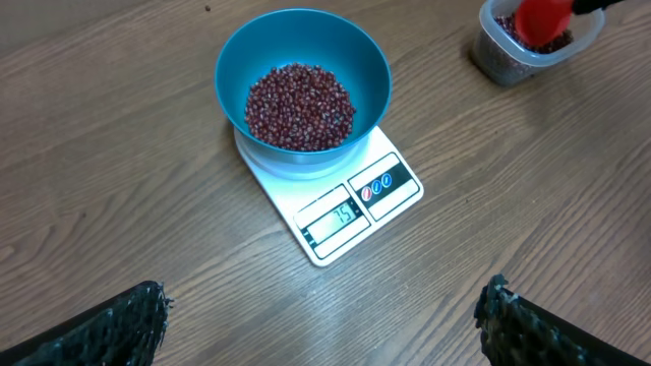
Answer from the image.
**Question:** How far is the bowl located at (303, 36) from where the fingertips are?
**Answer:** around 33 centimetres

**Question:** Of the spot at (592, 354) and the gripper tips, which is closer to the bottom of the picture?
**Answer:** the spot at (592, 354)

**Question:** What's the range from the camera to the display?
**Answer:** around 35 centimetres

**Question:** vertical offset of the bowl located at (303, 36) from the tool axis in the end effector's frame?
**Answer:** up: 6 centimetres

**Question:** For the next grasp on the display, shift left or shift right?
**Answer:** right

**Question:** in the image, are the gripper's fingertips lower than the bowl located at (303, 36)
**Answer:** yes

